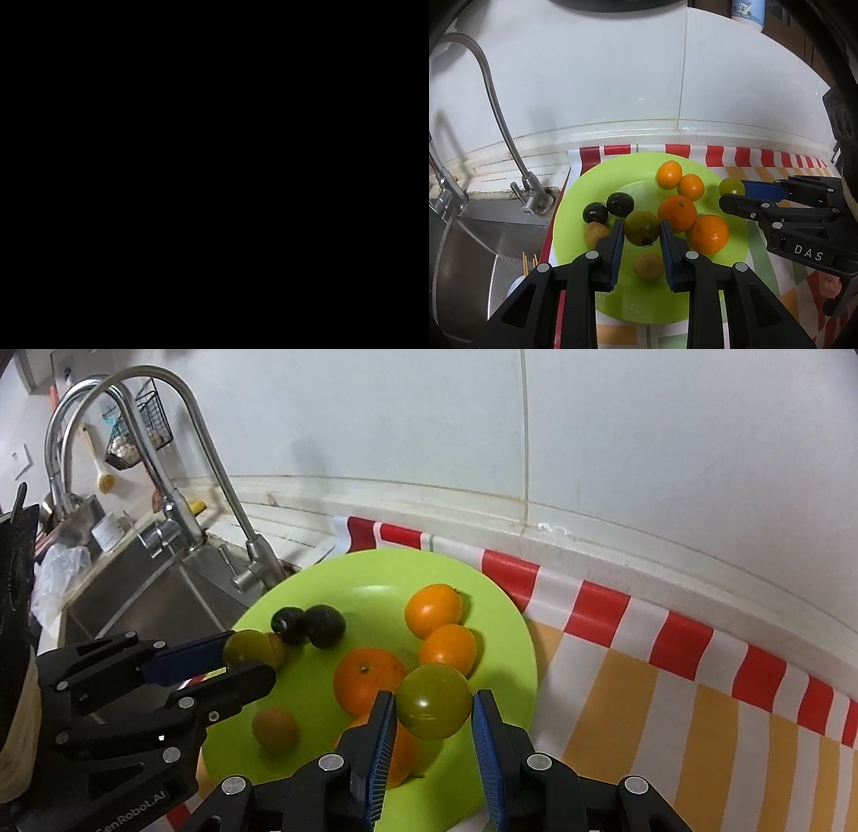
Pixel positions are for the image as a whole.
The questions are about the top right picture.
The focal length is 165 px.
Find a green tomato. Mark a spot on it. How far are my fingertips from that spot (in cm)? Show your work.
Where the fingertips would meet: pixel (641, 225), depth ≈ 13.1 cm
Green tomato: pixel (641, 227), depth ≈ 11.3 cm
Forward = object depth − fingertip depth = 11.3 − 13.1 = -1.8 cm
Right of the fingertips ≈ 0.1 cm
Down from the fingertips ≈ -0.3 cm
Total distance = √(forward² + right² + down²) = √((-1.8)² + 0.1² + (-0.3)²) = 1.8 cm
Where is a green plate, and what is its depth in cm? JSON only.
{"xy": [595, 188], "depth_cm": 20.3}
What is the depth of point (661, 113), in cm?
23.5
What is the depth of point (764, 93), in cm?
20.1
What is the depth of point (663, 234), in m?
0.103
